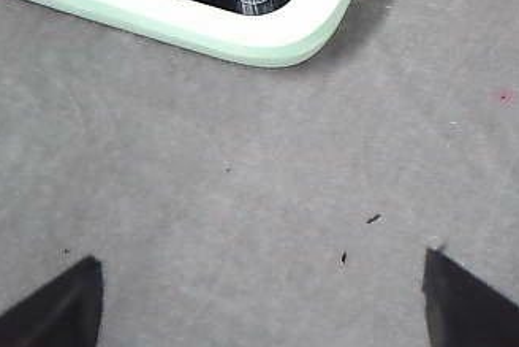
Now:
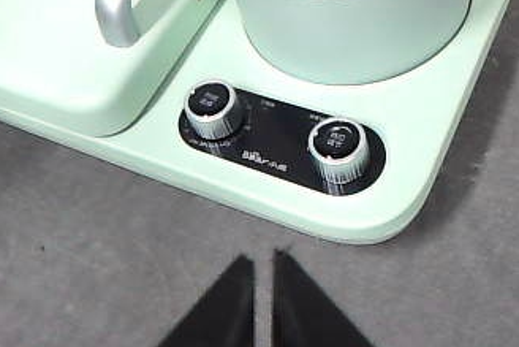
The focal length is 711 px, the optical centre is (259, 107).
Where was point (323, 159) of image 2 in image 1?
out of view
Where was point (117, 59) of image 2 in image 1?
out of view
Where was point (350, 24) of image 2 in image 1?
out of view
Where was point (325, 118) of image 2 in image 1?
out of view
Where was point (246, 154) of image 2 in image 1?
out of view
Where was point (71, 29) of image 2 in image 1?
out of view
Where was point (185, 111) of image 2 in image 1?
out of view
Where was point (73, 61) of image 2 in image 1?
out of view
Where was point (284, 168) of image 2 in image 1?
out of view
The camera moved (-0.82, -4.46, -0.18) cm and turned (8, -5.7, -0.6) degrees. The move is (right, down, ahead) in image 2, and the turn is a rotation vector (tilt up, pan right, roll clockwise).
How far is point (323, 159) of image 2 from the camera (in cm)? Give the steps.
Match in image 1: out of view, so can't triangulate
Estimated depth ≈ 39.3 cm
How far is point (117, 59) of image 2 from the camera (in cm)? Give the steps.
Match in image 1: out of view, so can't triangulate
Estimated depth ≈ 44.9 cm
